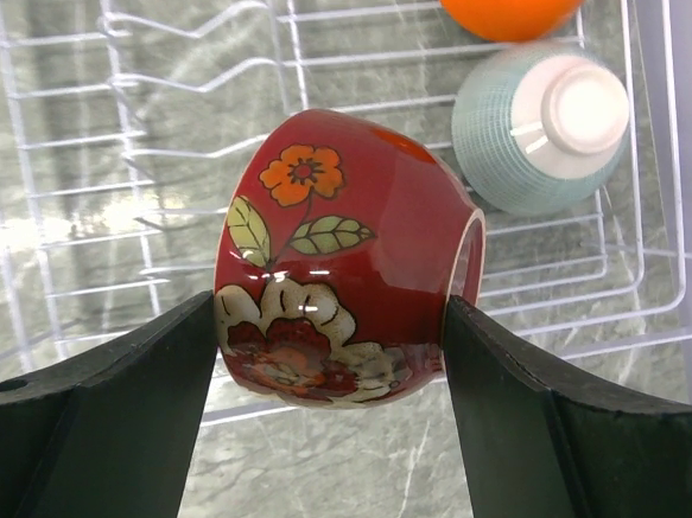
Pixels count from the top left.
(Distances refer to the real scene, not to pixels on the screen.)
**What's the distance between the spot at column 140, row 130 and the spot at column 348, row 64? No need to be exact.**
14cm

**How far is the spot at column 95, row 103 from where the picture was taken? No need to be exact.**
29cm

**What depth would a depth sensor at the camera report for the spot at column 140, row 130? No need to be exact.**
30cm

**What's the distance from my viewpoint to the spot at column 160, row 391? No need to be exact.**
10cm

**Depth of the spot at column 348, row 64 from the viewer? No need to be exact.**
31cm

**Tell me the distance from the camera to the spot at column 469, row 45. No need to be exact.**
32cm

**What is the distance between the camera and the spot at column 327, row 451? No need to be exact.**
34cm

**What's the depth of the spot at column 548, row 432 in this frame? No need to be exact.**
7cm

